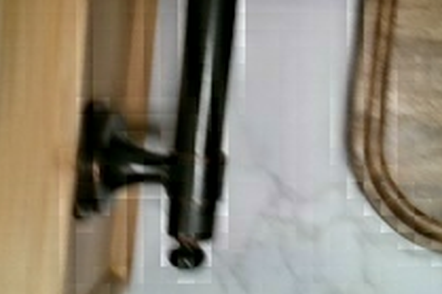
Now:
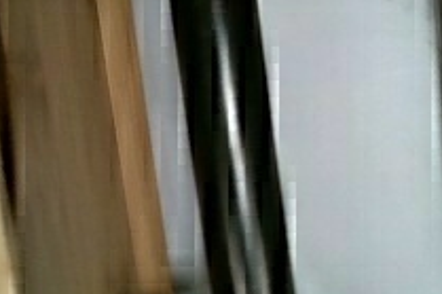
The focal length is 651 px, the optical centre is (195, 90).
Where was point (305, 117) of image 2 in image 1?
[261, 25]
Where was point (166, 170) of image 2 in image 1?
[158, 41]
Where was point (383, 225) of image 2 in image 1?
[296, 110]
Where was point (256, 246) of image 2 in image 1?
[209, 49]
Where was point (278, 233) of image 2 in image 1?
[223, 47]
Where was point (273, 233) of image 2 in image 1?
[220, 45]
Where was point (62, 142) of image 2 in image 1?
out of view
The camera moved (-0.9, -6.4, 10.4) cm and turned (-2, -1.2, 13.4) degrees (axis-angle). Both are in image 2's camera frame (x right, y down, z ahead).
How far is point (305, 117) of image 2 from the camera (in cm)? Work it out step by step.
Same point in image 1: (261, 25)
Lens distortion: small
With the camera's turn undone = (261, 25) rotated by (2, 1.2, -13.4) degrees = (255, -13)
Shift in y = -13 - 117 = -130 px
Pixels from centre = -13 - 90 = -103 px
Depth = (focal length * move down - pixels from centre * move ahead) / shift = (651 * (-6.4) - (-103) * 10.4) / (-130) = (-4166.4 - (-1071.2)) / (-130) = -3095.2 / (-130) = 23.8 cm
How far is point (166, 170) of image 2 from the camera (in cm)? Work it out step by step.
Same point in image 1: (158, 41)
Lens distortion: small
With the camera's turn undone = (158, 41) rotated by (2, 1.2, -13.4) degrees = (158, 27)
Shift in y = 27 - 170 = -143 px
Pixels from centre = 27 - 90 = -63 px
Depth = (focal length * move down - pixels from centre * move ahead) / shift = (651 * (-6.4) - (-63) * 10.4) / (-143) = (-4166.4 - (-655.2)) / (-143) = -3511.2 / (-143) = 24.6 cm
